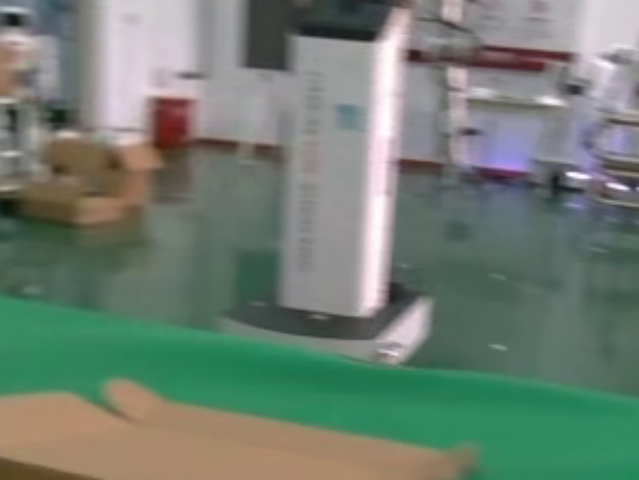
Can you tell me which is farther away, the spot at pixel (429, 468) or the spot at pixel (633, 173)? Reply in plain English. Answer: Looks like the spot at pixel (633, 173).
How distant is the spot at pixel (633, 173) from the spot at pixel (235, 16), in feet? Reply in plain English. Answer: Just about 11.2 ft.
Could you tell me how far apart the spot at pixel (429, 468) and the spot at pixel (377, 31) really are, in feet? Reply in plain English. Answer: Best guess: 6.7 ft.
Distance of the spot at pixel (259, 125) from the lens, in feet? Reply in plain English. Answer: It's 23.5 ft away.
Say how far the spot at pixel (259, 125) is from the spot at pixel (371, 168). [feet] Reply in plain English. Answer: I'd say 15.5 ft.
The spot at pixel (491, 343) is it farther from camera than the spot at pixel (371, 168)? Answer: yes
is the camera less than 31 ft away from the spot at pixel (235, 16) Answer: yes
Let me know the depth of the spot at pixel (377, 31). [feet] Reply in plain English. Answer: The spot at pixel (377, 31) sits about 8.1 ft away.
